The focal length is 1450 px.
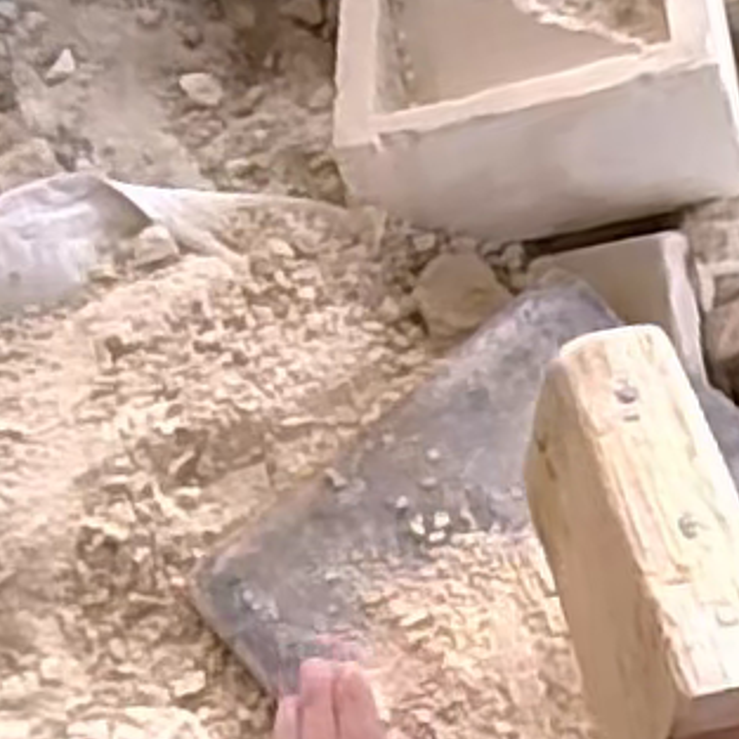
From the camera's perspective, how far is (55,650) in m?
0.631

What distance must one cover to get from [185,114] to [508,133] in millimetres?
201

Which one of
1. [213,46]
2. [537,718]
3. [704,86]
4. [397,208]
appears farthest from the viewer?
[213,46]

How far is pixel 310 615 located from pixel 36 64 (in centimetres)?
37.4

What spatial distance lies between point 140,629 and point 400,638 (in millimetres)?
115

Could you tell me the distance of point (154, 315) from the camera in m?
0.723

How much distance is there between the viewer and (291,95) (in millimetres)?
822

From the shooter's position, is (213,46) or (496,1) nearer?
(496,1)

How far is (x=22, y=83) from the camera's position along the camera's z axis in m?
0.813

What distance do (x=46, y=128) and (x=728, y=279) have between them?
372mm

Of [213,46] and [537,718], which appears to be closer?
[537,718]

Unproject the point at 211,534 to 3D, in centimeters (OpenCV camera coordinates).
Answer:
(-7.2, 7.5, 66.2)

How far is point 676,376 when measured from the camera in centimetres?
52.8

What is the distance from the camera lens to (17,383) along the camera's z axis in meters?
0.702

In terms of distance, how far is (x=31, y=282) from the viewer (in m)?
0.739

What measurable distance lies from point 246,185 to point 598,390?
325 millimetres

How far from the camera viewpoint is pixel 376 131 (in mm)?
730

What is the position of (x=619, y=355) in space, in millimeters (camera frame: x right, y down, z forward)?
(91, -5, 532)

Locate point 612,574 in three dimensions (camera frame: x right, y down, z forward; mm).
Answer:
(85, 71, 514)

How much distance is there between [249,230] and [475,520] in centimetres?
21.0

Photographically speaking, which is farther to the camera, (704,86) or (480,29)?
(480,29)

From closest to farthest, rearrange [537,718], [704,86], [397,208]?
[537,718] → [704,86] → [397,208]

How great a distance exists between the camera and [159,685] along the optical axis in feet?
2.083
